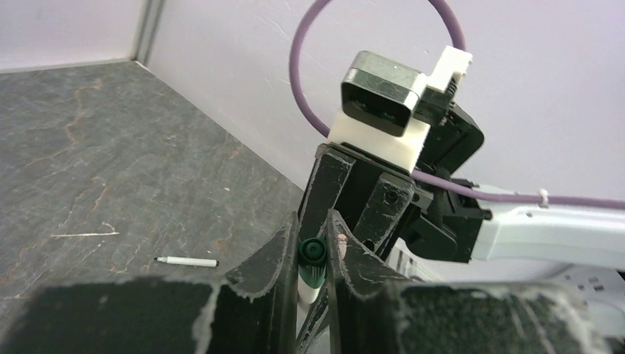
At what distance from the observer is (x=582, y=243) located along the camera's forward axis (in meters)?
0.281

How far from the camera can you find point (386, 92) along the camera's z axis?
16.6 cm

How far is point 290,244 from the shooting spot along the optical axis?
0.103 meters

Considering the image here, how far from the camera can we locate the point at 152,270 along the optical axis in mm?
409

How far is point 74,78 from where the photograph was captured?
574 mm

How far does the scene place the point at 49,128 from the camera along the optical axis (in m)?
0.474

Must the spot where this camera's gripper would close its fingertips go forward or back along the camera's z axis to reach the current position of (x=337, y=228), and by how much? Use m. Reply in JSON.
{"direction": "back", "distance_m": 0.033}

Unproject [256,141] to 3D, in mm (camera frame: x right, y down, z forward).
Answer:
(-139, -85, 733)

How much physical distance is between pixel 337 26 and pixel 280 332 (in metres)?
0.610

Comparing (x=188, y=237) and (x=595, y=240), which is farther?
(x=188, y=237)

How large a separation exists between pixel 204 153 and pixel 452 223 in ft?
1.608

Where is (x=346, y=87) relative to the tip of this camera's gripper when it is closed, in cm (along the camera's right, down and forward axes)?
(1.7, -6.8, 2.5)

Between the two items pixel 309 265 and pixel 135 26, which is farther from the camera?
pixel 135 26

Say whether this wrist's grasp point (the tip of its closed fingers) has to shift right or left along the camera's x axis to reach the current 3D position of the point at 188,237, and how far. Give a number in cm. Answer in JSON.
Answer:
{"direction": "left", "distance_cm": 19.0}

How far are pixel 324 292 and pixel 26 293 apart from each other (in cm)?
34.1

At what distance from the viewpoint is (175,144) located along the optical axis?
0.596 meters

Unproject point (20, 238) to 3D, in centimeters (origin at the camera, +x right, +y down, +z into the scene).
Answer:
(-33.5, 6.8, 35.6)

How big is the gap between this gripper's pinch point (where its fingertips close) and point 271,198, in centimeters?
49.2

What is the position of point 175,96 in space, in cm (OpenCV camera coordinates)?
(-31.3, -17.9, 70.1)

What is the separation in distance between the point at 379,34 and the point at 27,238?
0.588 meters

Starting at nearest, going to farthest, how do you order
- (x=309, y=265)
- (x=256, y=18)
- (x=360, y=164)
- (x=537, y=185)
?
1. (x=309, y=265)
2. (x=360, y=164)
3. (x=537, y=185)
4. (x=256, y=18)

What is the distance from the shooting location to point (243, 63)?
0.678m

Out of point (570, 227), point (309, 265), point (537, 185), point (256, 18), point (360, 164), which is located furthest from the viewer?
point (256, 18)

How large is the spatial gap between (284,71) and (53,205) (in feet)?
1.472

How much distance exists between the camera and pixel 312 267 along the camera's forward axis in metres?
0.129

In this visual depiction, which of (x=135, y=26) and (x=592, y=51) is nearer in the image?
(x=592, y=51)

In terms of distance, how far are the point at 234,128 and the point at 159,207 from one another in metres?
0.300
